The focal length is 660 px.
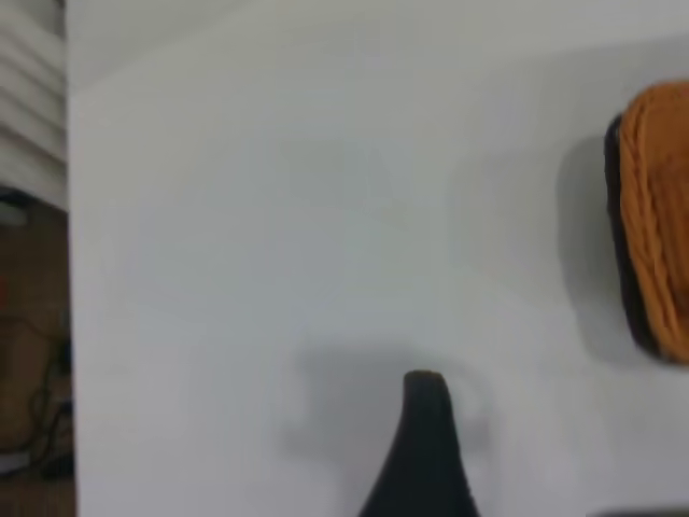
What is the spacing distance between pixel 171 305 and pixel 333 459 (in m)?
0.20

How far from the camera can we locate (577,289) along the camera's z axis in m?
0.56

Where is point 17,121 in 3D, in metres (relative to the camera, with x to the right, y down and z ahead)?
(-0.326, -0.142, 0.650)

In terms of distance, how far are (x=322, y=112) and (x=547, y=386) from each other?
31.3 centimetres

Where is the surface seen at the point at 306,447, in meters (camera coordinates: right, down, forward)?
(-0.039, 0.155, 0.565)

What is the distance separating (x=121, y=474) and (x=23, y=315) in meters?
1.44

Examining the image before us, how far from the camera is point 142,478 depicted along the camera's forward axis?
575mm

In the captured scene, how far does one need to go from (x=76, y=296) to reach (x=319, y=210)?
0.23 meters

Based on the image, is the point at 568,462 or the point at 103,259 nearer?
the point at 568,462

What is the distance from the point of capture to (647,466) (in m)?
0.53

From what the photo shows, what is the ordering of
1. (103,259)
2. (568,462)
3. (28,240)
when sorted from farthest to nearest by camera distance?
(28,240) > (103,259) > (568,462)

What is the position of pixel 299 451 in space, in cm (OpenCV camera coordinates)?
(-4.4, 15.8, 56.5)

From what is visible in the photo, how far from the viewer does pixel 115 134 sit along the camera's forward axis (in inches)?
24.70

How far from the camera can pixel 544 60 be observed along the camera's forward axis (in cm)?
59.4

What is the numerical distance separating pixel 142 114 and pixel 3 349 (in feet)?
4.78

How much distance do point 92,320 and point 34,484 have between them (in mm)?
1388

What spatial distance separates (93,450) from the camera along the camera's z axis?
584 millimetres

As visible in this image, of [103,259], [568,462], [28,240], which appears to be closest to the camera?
[568,462]

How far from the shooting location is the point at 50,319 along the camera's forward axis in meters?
1.81

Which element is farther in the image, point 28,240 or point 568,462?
point 28,240

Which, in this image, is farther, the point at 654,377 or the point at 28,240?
the point at 28,240

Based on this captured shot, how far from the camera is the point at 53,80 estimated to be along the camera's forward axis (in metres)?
0.65

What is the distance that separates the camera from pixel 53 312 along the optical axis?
5.962 ft
